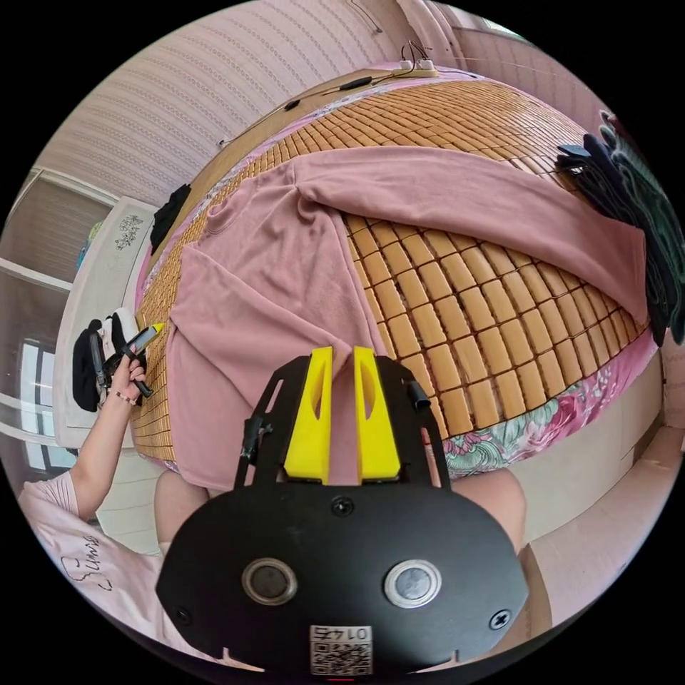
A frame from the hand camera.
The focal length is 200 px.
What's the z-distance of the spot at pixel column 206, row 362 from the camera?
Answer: 12.2 in
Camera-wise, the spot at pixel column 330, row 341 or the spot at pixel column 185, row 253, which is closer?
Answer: the spot at pixel column 330, row 341
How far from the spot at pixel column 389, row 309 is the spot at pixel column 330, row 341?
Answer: 2.7 in
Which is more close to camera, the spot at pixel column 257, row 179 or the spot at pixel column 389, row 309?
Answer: the spot at pixel column 389, row 309
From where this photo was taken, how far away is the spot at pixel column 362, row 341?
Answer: 7.4 in
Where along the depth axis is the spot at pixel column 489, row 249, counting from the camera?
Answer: 6.4 in
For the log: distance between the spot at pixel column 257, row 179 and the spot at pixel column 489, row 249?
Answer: 19.4 in
